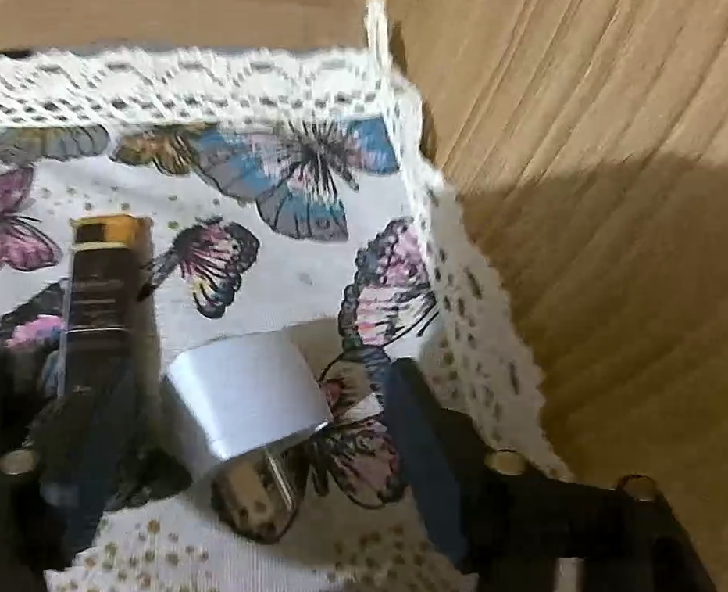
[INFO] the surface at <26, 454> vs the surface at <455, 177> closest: The surface at <26, 454>
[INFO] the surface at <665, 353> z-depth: 92 mm
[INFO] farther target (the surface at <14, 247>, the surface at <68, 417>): The surface at <14, 247>
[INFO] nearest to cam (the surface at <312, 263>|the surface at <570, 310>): The surface at <570, 310>
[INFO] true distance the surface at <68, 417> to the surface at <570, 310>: 119 mm
